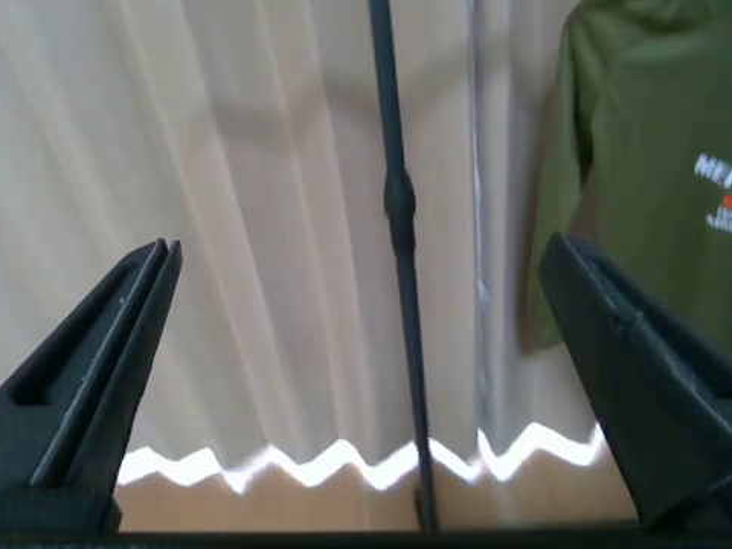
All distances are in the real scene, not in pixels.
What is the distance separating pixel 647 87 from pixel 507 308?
0.422m

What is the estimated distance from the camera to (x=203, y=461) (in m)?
1.159

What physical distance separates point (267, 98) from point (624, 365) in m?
0.629

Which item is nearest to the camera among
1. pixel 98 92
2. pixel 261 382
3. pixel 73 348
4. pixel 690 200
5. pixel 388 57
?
pixel 73 348

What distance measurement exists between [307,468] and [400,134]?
2.963 feet

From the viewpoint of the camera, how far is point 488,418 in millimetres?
1015

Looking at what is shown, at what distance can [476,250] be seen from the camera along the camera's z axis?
2.618 ft

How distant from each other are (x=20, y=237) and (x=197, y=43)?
0.483 metres

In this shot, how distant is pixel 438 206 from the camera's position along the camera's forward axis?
766 millimetres

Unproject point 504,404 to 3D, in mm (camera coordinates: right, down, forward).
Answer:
(268, 255, 989)

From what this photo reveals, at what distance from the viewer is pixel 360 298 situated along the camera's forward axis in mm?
858

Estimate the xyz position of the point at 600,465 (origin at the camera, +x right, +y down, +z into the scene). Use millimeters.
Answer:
(483, 397, 1062)

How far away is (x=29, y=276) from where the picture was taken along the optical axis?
2.833 ft

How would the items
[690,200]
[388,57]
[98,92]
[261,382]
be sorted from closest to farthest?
[388,57], [690,200], [98,92], [261,382]

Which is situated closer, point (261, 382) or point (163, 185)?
point (163, 185)

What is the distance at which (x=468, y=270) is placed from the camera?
32.32 inches

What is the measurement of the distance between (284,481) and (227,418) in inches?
8.00

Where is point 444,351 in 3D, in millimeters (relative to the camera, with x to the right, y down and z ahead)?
(144, 142, 928)

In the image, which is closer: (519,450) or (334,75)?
(334,75)

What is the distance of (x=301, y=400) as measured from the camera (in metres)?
1.021

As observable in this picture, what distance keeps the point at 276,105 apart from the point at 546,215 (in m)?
0.411

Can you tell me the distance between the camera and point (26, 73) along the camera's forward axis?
658 mm

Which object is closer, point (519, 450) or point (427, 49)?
point (427, 49)
